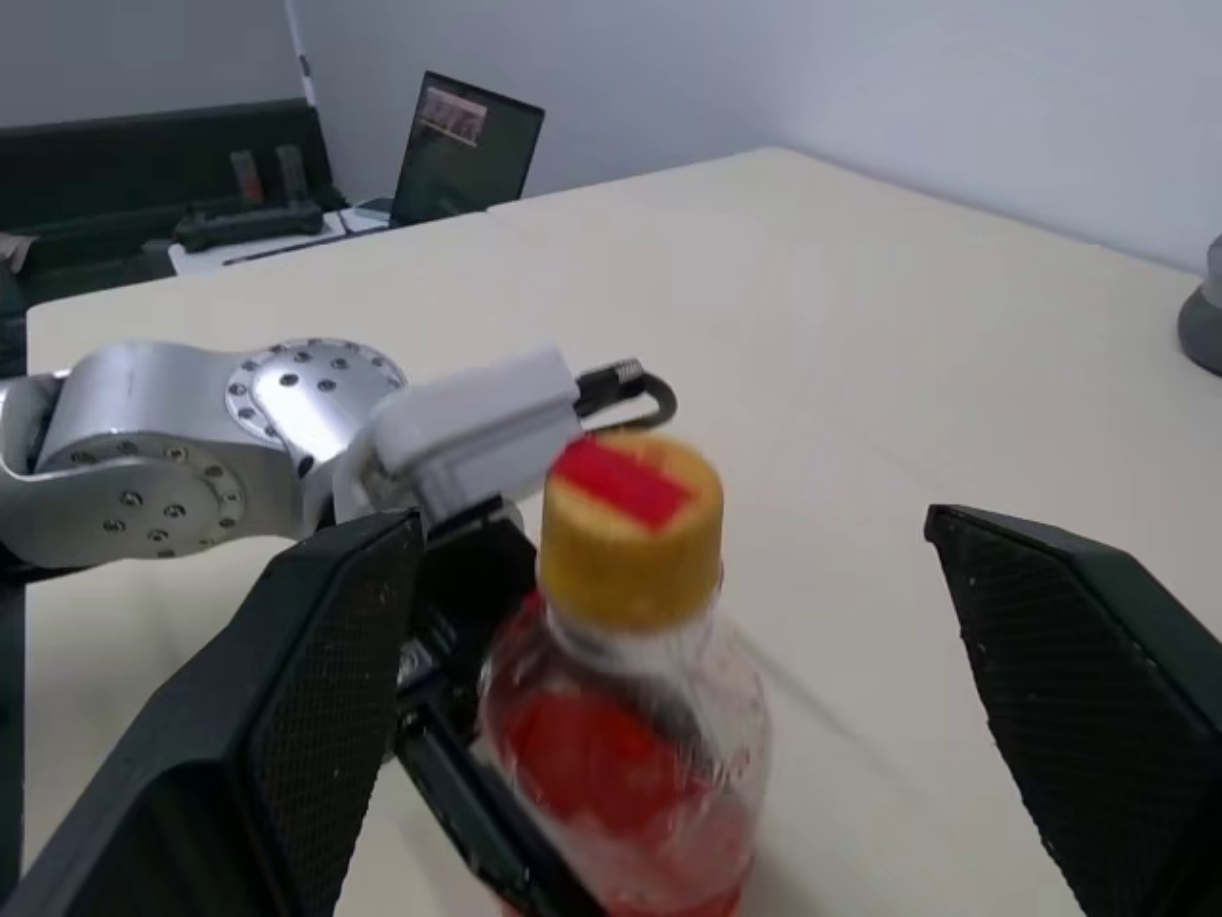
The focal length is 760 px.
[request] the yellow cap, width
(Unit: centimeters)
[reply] 2.8 centimeters
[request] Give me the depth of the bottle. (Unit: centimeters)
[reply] 12.2 centimeters
